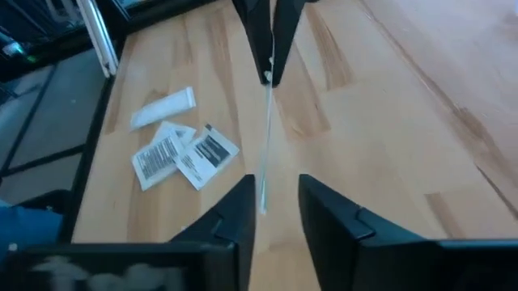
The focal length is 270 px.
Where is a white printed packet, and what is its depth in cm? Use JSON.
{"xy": [207, 154], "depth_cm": 26.8}
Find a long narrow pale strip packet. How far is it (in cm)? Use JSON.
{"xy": [269, 73], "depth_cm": 14.1}
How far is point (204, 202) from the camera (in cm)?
24.1
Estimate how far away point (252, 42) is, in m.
0.14
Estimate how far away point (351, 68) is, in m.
0.28
